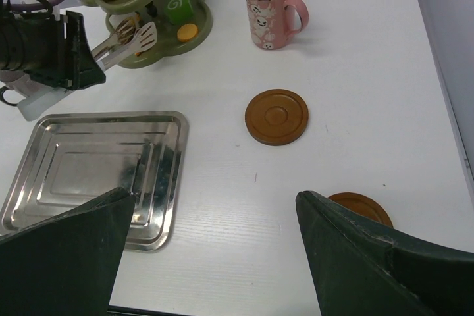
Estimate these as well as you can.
If the tray located at (93, 153) were dragged vertically to the bottom of the photo, would the bottom-right quarter contain it? -> No.
A puck slides from the tray located at (93, 153) horizontally toward the left border of the image. Will it go over the image's central vertical line? -> No.
